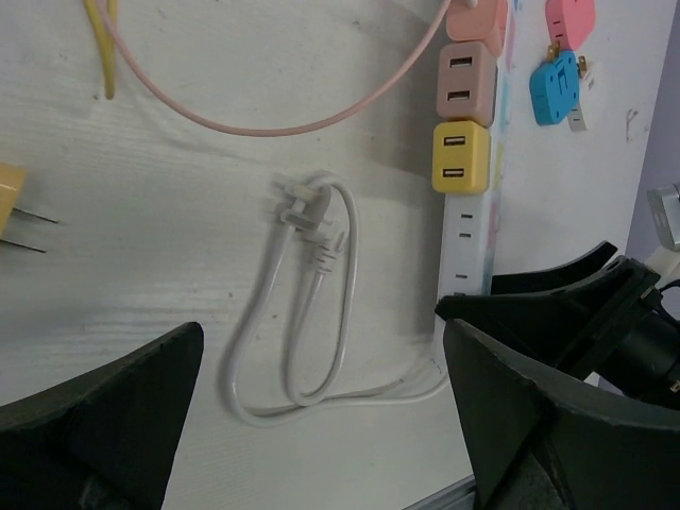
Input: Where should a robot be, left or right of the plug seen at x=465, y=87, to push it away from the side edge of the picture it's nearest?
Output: right
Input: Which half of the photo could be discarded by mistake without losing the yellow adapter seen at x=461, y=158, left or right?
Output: left
